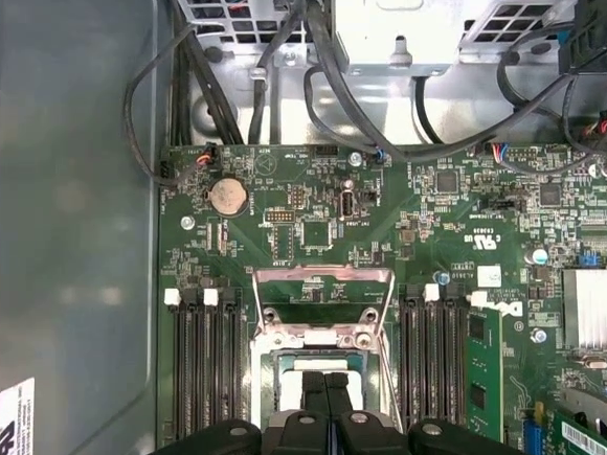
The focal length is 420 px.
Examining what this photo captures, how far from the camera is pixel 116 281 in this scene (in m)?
0.19

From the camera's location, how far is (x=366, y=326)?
0.22m

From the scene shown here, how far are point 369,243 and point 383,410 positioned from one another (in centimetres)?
9.2

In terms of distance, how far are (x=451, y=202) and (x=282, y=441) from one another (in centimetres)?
17.5

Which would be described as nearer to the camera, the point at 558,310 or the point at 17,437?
the point at 17,437

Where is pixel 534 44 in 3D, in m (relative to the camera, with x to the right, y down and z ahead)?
(0.137, -0.109, 0.246)

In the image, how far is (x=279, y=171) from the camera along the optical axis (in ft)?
0.77

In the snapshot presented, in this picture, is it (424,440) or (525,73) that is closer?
(424,440)

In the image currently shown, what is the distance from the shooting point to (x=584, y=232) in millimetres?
232

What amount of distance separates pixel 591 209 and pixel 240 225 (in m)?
0.20

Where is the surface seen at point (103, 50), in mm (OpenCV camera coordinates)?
(-85, -75, 174)

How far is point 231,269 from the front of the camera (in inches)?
9.13

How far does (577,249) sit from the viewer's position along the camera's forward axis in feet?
0.76

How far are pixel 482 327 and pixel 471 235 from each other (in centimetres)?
5.3

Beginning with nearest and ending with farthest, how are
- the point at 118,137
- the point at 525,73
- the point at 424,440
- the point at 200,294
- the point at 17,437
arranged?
the point at 424,440 → the point at 17,437 → the point at 118,137 → the point at 200,294 → the point at 525,73

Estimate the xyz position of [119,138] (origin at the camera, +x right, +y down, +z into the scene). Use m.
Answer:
(-0.085, -0.041, 0.191)

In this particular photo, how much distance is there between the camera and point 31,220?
128 millimetres

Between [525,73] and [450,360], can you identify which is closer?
[450,360]

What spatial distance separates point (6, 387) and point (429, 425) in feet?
0.39

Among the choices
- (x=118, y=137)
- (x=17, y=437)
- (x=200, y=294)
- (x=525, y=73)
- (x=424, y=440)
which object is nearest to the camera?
(x=424, y=440)

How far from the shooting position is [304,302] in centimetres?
23.1

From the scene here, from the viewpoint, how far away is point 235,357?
0.744 feet

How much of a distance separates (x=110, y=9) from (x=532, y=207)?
236mm
